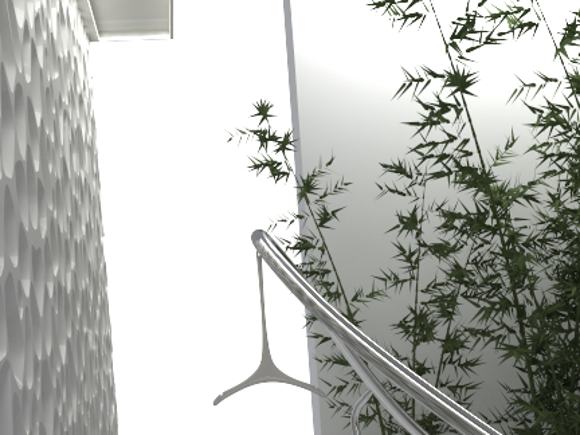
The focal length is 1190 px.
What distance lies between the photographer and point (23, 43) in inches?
120

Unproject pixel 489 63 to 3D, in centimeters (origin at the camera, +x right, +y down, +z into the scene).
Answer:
(130, -100, 780)

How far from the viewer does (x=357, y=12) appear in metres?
7.74

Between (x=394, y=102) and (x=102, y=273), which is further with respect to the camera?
(x=394, y=102)

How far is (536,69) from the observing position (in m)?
7.83

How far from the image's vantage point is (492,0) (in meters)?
7.84

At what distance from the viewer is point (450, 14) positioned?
25.6ft

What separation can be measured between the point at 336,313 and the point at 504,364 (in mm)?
4311

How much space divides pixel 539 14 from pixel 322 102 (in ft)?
5.11

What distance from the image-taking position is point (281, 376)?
4.38 metres

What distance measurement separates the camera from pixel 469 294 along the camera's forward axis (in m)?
7.68

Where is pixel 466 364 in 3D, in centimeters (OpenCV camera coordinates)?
(104, 86, 692)

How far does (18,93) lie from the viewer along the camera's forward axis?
9.16ft

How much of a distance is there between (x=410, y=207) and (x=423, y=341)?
1025 millimetres

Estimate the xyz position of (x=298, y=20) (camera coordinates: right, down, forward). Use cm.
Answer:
(6, -124, 770)

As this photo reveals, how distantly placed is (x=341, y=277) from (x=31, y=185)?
4816 mm

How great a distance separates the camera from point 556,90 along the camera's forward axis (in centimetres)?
721

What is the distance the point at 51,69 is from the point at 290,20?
4.23 metres

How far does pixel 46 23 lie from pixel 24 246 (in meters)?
1.16
